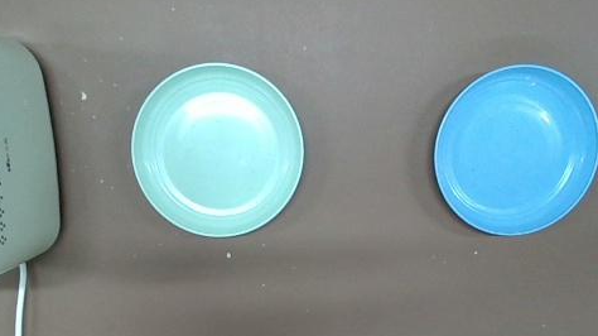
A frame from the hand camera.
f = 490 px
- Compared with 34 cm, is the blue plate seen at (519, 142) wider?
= no
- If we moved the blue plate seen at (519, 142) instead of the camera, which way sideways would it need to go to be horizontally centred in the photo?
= left
